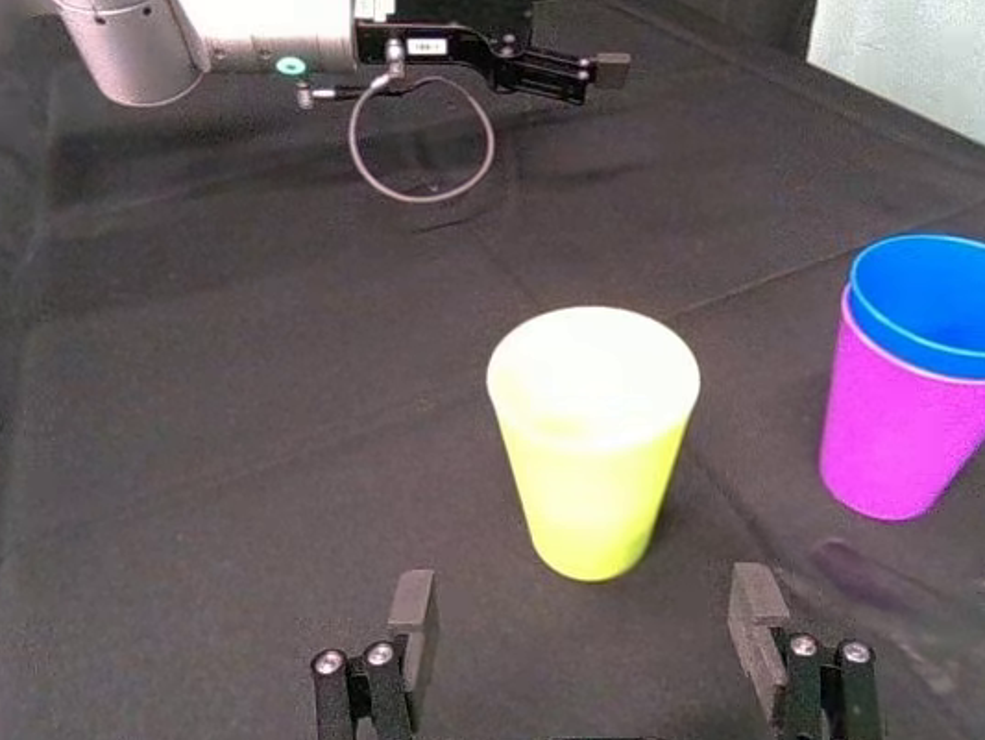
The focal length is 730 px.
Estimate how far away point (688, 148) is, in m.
0.507
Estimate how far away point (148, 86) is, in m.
0.384
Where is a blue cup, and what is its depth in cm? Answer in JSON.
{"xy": [956, 306], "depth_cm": 26.0}
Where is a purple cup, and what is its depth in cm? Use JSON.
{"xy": [906, 426], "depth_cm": 23.4}
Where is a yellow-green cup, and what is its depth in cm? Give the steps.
Pixel: (594, 387)
Opposite edges: (537, 551), (616, 310)
Span in the image = sqrt((616 - 537)^2 + (551 - 310)^2) = 254 px
Real span ≈ 8.9 cm
Distance from the camera = focal length * real span / span in the image = 730 * 8.9 / 254 = 25.6 cm
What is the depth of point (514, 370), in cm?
23.1
